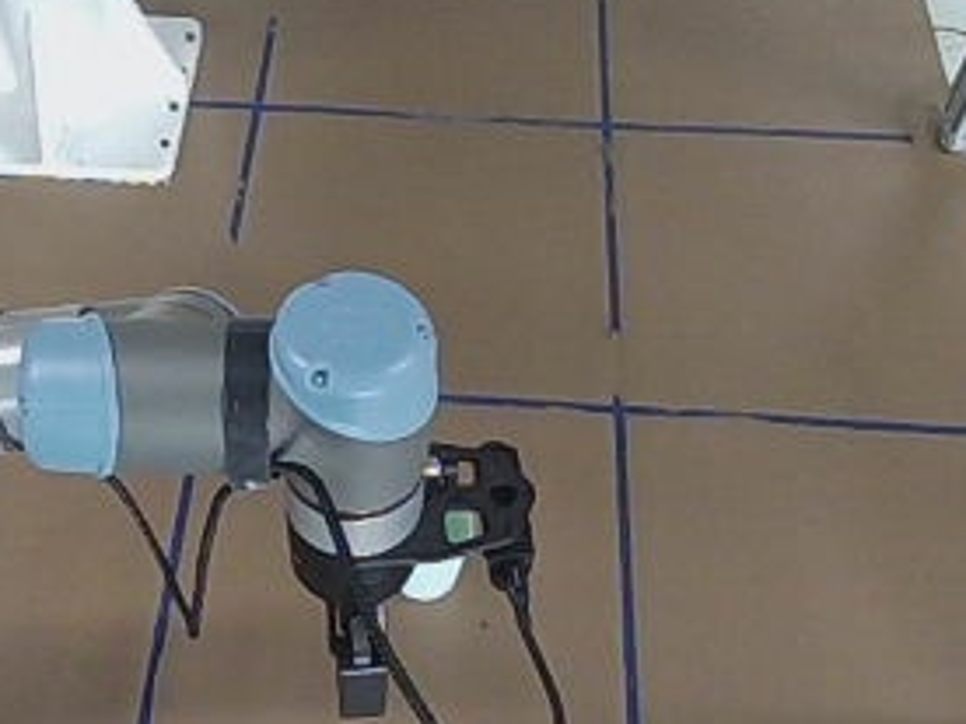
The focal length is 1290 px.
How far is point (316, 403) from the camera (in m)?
0.572
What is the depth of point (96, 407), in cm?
58.7
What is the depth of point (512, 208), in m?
1.397
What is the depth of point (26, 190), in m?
1.406
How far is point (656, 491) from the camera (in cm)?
118.7
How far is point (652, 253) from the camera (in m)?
1.358
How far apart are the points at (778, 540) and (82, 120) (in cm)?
85.9
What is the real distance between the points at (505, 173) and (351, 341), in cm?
89.6
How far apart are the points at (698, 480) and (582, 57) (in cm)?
60.0
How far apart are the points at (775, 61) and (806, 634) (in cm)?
75.7
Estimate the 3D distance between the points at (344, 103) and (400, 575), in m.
0.904
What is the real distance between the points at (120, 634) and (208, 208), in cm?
50.6
